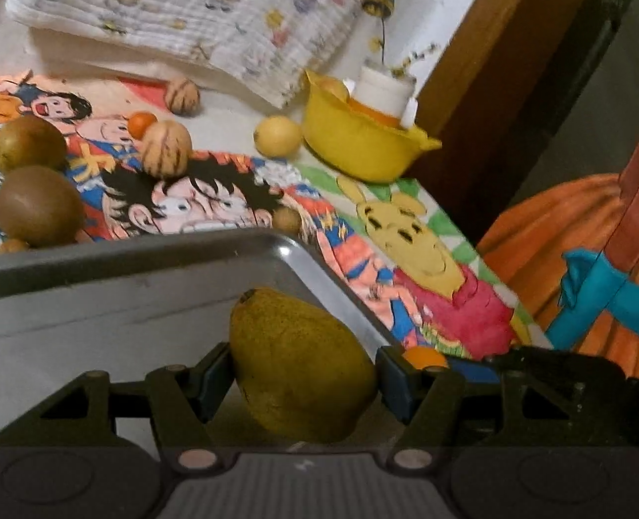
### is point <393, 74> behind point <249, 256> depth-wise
Yes

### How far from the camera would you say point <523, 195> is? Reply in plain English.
I'd estimate 66.6 cm.

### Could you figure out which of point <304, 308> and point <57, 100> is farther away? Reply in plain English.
It would be point <57, 100>.

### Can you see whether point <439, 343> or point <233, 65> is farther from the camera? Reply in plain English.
Point <233, 65> sits farther back.

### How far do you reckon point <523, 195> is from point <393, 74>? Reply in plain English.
Around 40.5 cm.

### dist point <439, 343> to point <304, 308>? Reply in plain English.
Around 18.2 cm.

